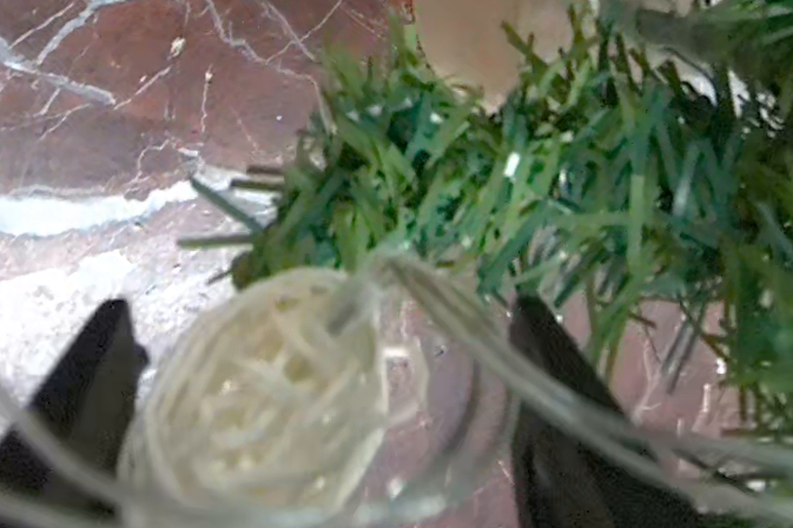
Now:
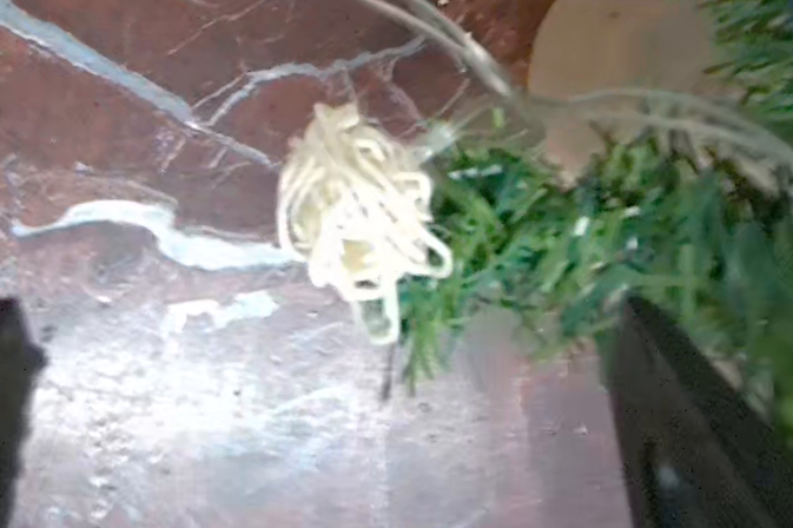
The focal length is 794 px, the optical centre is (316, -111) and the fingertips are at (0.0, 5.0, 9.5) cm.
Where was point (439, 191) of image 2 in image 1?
[335, 138]
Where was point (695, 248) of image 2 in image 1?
[641, 177]
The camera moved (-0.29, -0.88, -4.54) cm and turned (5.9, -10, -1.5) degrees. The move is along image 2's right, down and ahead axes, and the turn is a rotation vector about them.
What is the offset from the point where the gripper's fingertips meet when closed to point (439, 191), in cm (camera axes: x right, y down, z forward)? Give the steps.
Match in image 1: (335, 138)
Lens distortion: small, but non-square pixels can throw off triangulation
Depth by eye ~ 15.2 cm
Right of the camera ~ 2.4 cm
Down from the camera ~ 5.4 cm
From the fingertips = (right, down, depth) - fingertips = (2.4, 5.4, 15.2) - (0.0, 5.0, 9.5) = (2.4, 0.4, 5.7) cm
Would closing now pinch that exact spot? no
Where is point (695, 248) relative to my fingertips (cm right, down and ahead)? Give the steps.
Match in image 1: (641, 177)
Lens distortion: small
Without the rotation = (641, 177) rotated by (-5.9, 10, 1.5) degrees = (828, 319)
Disparity in x = 828 - 695 = 133 px
Pixels from centre = 828 - 316 = 512 px
Depth = (focal length * move right - pixels from centre * move ahead) / disparity = (794 * (-0.29) - 512 * (-4.54)) / 133 = (-230.26 - (-2324.48)) / 133 = 2094.22 / 133 = 15.7 cm
Right of the camera ~ 7.5 cm
Down from the camera ~ 6.6 cm
From the fingertips = (right, down, depth) - fingertips = (7.5, 6.6, 15.7) - (0.0, 5.0, 9.5) = (7.5, 1.6, 6.2) cm
Would closing now pinch that exact spot? no
